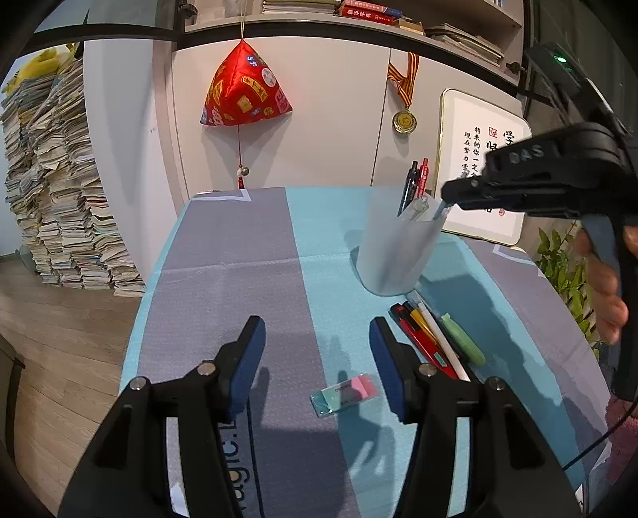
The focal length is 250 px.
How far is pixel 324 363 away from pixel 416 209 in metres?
0.14

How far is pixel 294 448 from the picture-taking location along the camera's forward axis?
133mm

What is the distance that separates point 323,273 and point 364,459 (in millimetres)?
190

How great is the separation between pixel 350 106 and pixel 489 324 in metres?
0.54

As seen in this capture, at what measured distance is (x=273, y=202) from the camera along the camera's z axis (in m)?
0.37

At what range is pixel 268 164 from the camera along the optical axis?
1.919 feet

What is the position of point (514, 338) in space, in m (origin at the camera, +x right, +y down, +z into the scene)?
(0.225, 0.091, 0.205)

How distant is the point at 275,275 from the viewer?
0.847ft

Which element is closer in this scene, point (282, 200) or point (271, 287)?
point (271, 287)

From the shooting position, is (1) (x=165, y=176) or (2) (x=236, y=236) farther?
(1) (x=165, y=176)

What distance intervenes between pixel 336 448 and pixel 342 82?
64.1 centimetres

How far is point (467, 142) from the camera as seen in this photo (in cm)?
30.2

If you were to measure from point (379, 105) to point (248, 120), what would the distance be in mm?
319

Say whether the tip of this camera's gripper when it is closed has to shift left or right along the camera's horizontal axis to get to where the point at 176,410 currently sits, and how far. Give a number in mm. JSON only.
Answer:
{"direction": "left", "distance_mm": 49}

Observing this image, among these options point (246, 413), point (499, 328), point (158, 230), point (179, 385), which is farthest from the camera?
point (158, 230)

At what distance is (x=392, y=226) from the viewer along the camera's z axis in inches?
7.62

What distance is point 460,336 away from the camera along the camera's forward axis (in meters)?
0.20

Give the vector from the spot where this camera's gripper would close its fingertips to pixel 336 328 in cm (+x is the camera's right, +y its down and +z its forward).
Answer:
(1.5, 2.8, 8.5)

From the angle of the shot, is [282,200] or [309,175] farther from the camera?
[309,175]

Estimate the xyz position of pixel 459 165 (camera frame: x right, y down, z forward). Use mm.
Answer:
(216, -147, 315)

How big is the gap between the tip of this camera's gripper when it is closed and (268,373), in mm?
84

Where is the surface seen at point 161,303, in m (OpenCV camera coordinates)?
(-0.165, 0.045, 0.213)

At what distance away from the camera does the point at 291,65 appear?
42.0 cm

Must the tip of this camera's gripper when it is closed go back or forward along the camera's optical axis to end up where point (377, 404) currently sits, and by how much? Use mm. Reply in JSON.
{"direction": "forward", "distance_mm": 33}

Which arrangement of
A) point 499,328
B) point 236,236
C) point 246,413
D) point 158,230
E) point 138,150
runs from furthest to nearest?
point 158,230 > point 138,150 > point 236,236 > point 499,328 > point 246,413

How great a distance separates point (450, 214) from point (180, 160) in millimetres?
627

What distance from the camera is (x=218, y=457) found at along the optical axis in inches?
1.61
